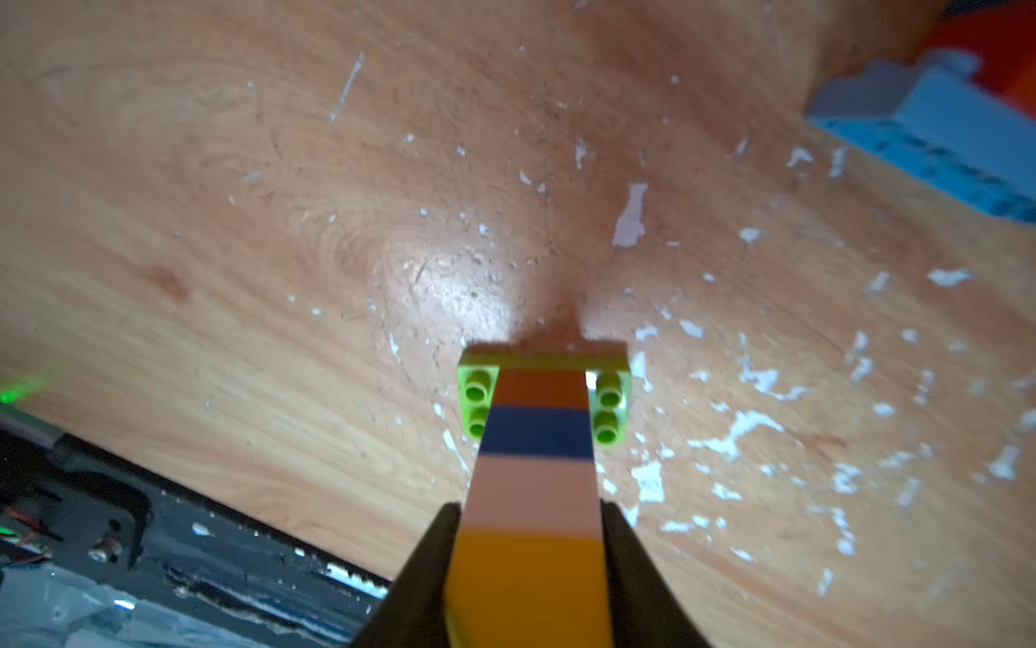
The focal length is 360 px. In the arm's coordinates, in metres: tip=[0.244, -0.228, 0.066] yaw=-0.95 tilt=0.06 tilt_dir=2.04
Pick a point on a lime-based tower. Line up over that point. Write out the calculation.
Lime-based tower: at (536, 432)
Spot straight below the gripper: (531, 384)
Offset right in the picture ≈ 0.003 m
Offset up in the picture ≈ 0.013 m, ignoring height (the point only appears below the landing spot because of the viewpoint)
Picture right, in the arm's axes = (cos(yaw), sin(yaw)) = (cos(-0.95), sin(-0.95)) = (0.582, -0.813)
Picture up, in the arm's axes = (-sin(yaw), cos(yaw)) = (0.813, 0.582)
Move = offset right × picture right + offset up × picture up = 0.003 × (0.582, -0.813) + 0.013 × (0.813, 0.582) = (0.012, 0.005) m
Goal = tip + move = (0.244, -0.228) + (0.012, 0.005) = (0.256, -0.223) m
Distance to move = √(0.012² + 0.005²) = 0.013 m
Lined up already (within 0.02 m)? 0.013 < 0.02, so yes
